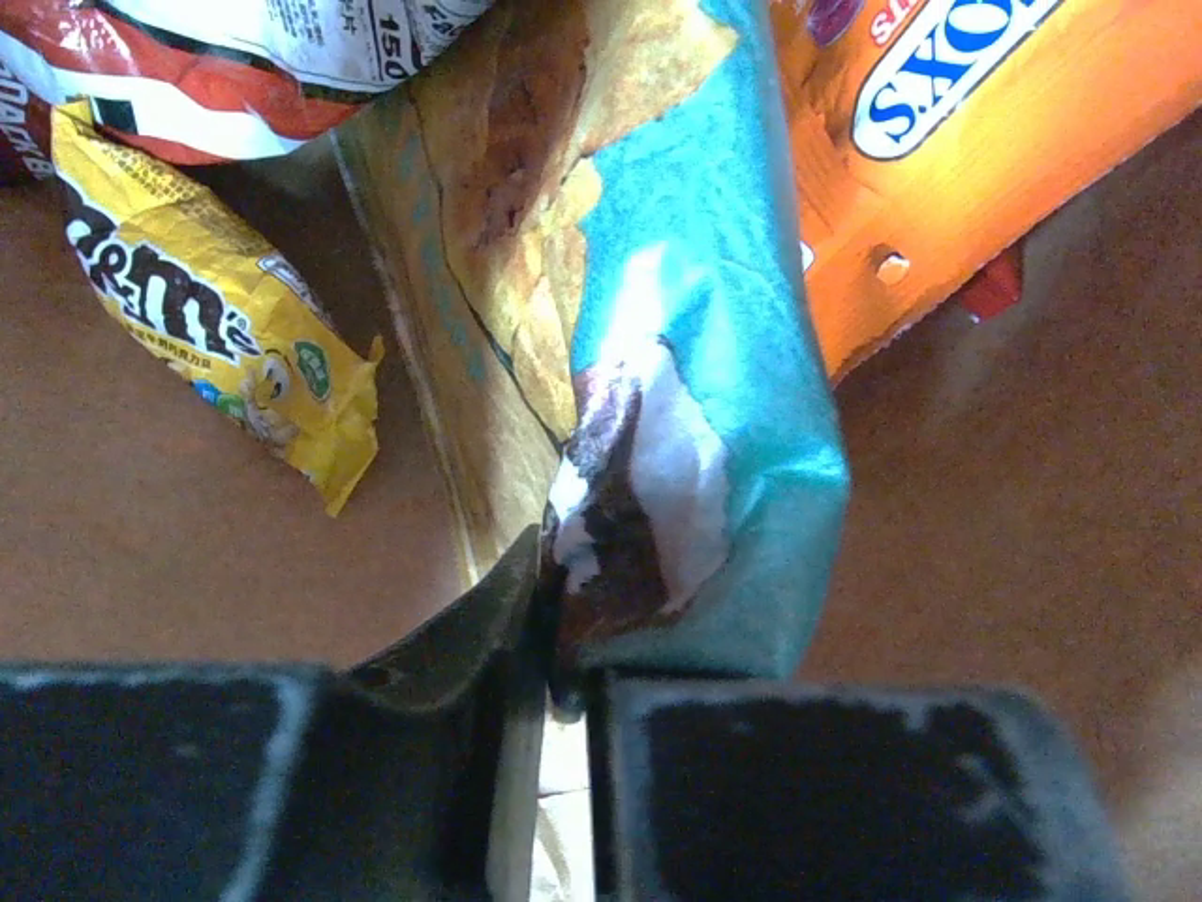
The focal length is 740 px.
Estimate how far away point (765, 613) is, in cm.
8.2
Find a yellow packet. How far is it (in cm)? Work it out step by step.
Pixel: (194, 282)
Opposite edges: (53, 154), (376, 446)
Apparent size = sqrt((376 - 53)**2 + (446 - 154)**2) = 435 px
True size ~ 11.4 cm
Depth = focal length * true size / apparent size = 740 * 11.4 / 435 = 19.4 cm
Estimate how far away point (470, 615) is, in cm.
9.3
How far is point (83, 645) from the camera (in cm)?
18.6
